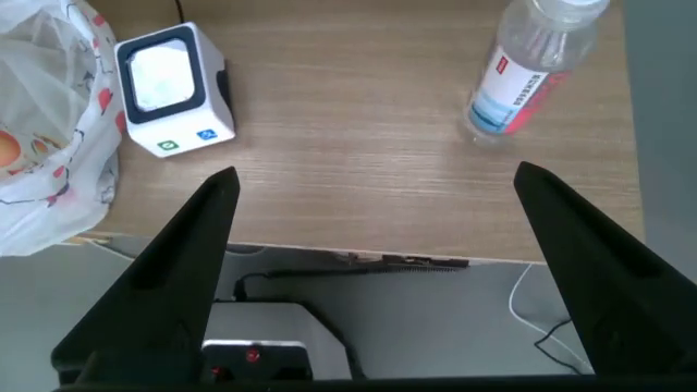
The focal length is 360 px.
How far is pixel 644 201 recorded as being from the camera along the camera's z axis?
33.5 centimetres

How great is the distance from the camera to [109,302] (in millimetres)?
73

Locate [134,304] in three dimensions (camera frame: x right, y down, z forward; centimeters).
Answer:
(-4.3, 2.3, 7.2)

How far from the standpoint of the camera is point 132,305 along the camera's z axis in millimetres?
72

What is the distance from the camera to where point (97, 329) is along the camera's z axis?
0.219 ft

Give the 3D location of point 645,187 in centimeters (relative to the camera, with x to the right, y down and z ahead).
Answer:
(28.3, -0.7, 33.1)

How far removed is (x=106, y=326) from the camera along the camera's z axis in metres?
0.07

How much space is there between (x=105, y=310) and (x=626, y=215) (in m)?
0.40

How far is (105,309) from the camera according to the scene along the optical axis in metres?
0.07

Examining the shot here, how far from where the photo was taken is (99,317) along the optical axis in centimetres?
7.0

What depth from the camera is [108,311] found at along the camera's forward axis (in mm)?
71
